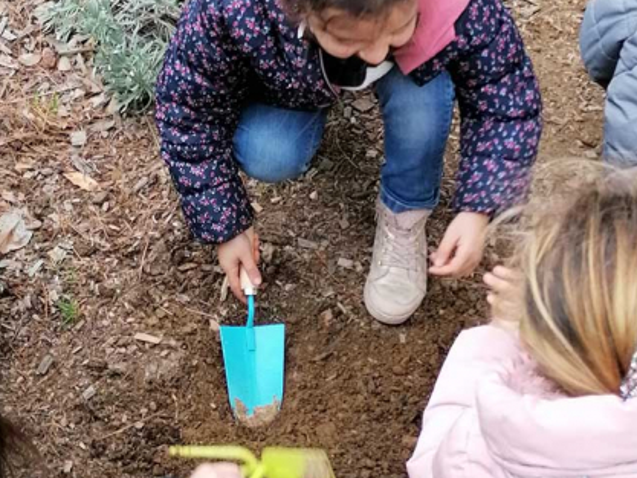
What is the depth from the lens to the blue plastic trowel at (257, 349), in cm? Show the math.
Opposite edges: (244, 272), (244, 424)
Real size across the line of sight ≈ 31.1 cm
Apparent size = 424 − 272 = 152 px
Focal length ≈ 1030 px
Depth = focal length × real size / apparent size = 1030 × 31.1 / 152 = 210.7 cm
